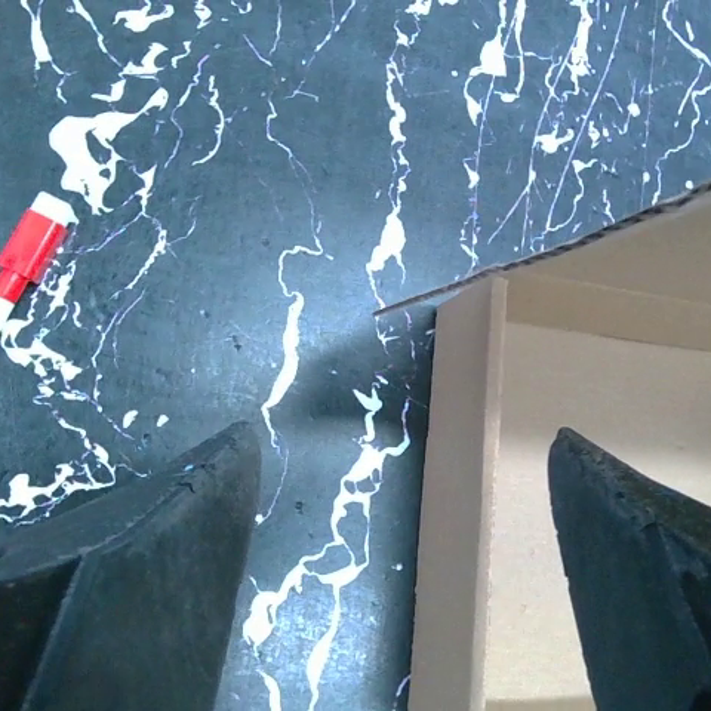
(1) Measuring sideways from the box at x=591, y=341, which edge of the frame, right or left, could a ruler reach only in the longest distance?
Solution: Left.
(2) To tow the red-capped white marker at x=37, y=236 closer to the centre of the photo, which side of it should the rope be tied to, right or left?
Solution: Right.
